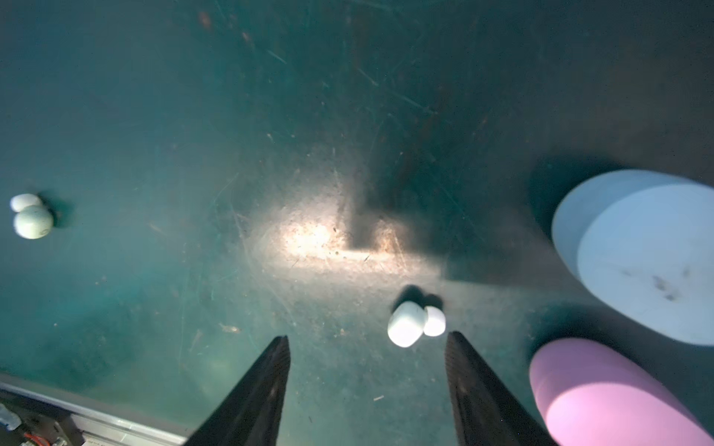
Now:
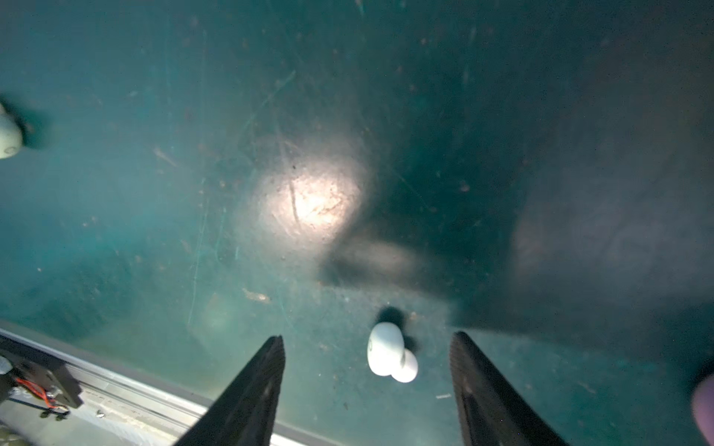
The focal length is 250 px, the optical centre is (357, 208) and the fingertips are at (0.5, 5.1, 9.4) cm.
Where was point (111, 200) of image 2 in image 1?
[117, 262]
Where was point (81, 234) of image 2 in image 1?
[93, 291]
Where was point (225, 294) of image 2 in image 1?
[206, 330]
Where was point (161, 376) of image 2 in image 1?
[158, 415]
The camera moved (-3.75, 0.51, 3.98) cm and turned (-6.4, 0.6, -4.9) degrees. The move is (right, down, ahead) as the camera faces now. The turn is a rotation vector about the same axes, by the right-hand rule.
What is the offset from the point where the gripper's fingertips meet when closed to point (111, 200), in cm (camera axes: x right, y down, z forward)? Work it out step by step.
In image 1: (117, 262)
Lens distortion: small, but non-square pixels can throw off triangulation
Depth ~ 13.0 cm
Right of the camera = (x - centre x) * depth / focal length = (111 - 357) * 13.0 / 250 = -12.8 cm
Down from the camera = (y - centre y) * depth / focal length = (200 - 208) * 13.0 / 250 = -0.4 cm
Offset = (right, down, depth) - fingertips = (-12.8, -0.4, 13.0) - (0.5, 5.1, 9.4) = (-13.3, -5.5, 3.6) cm
Between the fingers? no
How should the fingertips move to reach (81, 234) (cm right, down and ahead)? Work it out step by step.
In image 1: (93, 291)
Lens distortion: small
With the camera's turn undone = (93, 291) rotated by (6.4, -0.6, 4.9) degrees = (89, 239)
Parallax in x = 89 - 81 = 8 px, too small to triangulate
Depth ~ 15.0 cm
Right of the camera = (x - centre x) * depth / focal length = (81 - 357) * 15.0 / 250 = -16.6 cm
Down from the camera = (y - centre y) * depth / focal length = (234 - 208) * 15.0 / 250 = 1.6 cm
Offset = (right, down, depth) - fingertips = (-16.6, 1.6, 15.0) - (0.5, 5.1, 9.4) = (-17.1, -3.5, 5.6) cm
Between the fingers? no
